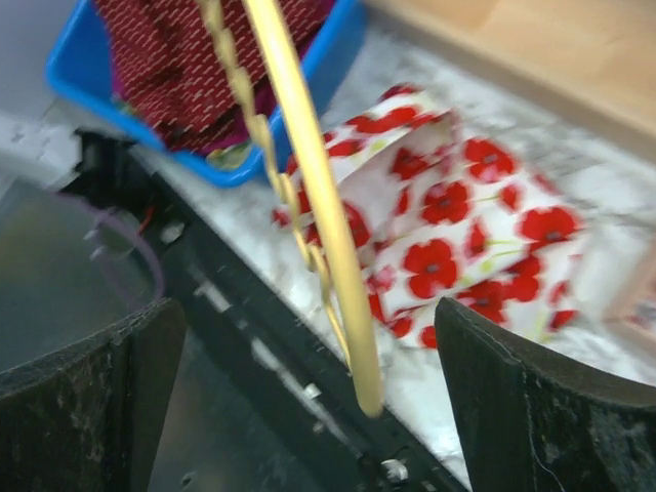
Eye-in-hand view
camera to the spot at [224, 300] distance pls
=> 59.7 centimeters
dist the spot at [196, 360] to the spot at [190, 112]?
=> 32.1 centimeters
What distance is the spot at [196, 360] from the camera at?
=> 59.5 centimeters
